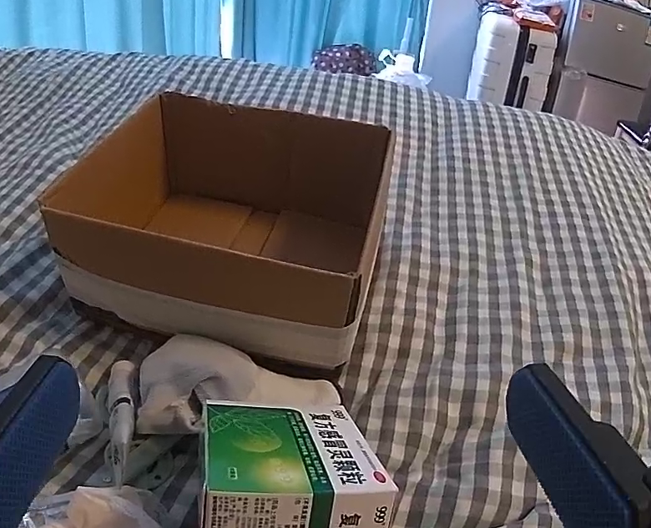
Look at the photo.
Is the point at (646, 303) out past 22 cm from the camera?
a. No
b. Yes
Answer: b
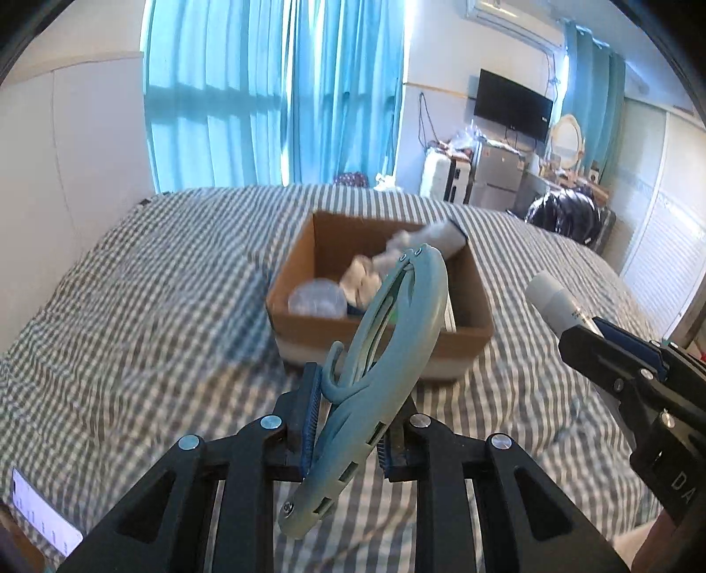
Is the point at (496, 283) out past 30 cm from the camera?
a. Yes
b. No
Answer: a
